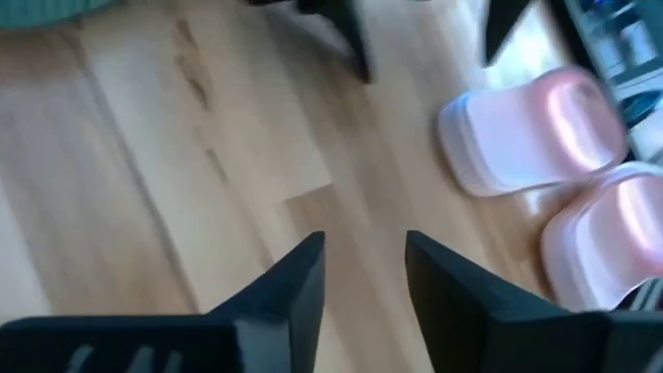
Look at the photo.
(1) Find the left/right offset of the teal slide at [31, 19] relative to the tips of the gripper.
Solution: 13.5 centimetres to the left
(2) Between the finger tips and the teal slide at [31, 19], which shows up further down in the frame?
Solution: the finger tips
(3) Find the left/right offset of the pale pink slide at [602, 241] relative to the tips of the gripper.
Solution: 23.0 centimetres to the right
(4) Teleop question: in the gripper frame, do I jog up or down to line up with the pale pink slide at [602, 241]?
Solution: down
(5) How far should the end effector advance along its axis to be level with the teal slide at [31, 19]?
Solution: approximately 5.5 centimetres
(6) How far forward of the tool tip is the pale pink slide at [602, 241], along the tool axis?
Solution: approximately 17.0 centimetres
